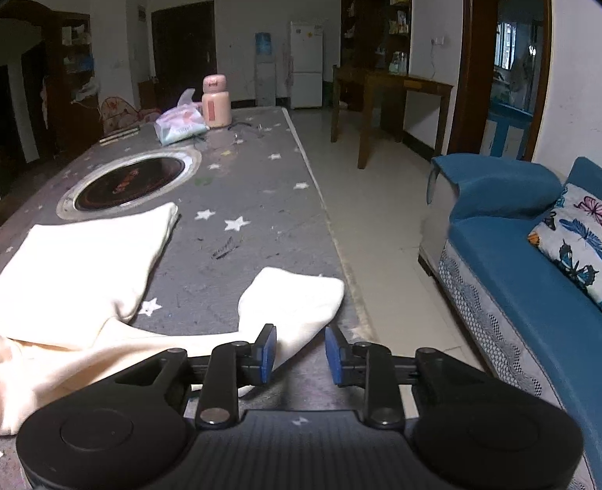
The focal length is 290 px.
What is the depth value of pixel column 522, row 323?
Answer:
Estimated at 59.7 centimeters.
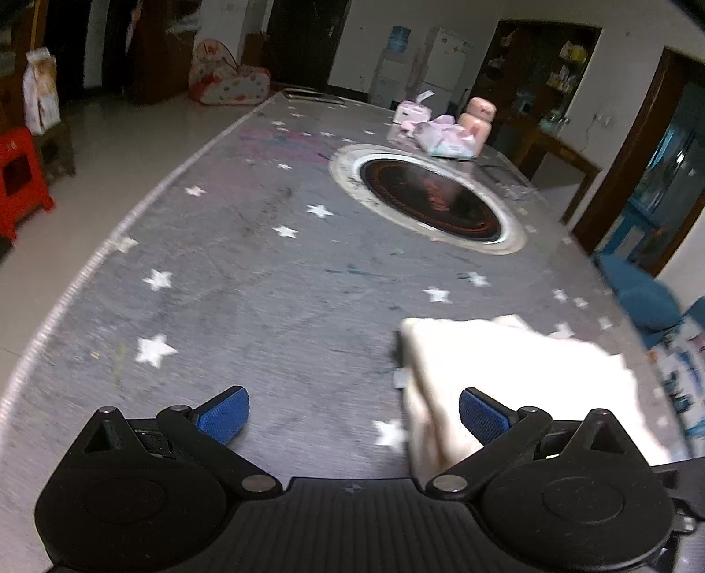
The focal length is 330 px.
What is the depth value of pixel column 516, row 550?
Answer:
Estimated at 4.0 centimeters.
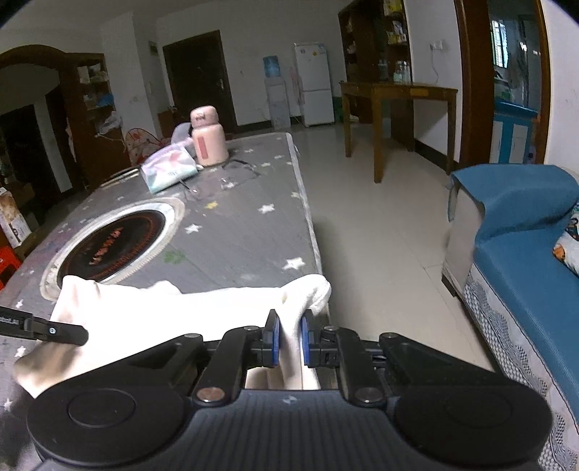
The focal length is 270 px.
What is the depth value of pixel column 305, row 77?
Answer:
Estimated at 358.5 centimeters.
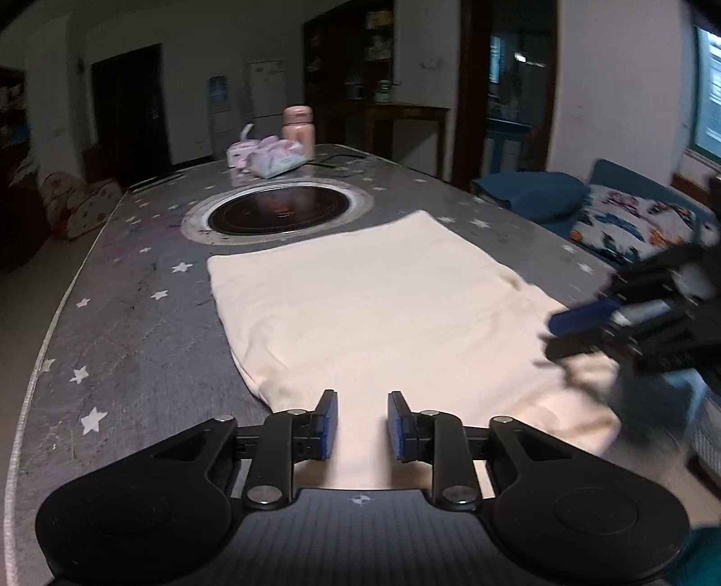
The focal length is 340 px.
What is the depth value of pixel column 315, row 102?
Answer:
Estimated at 404.1 centimeters.
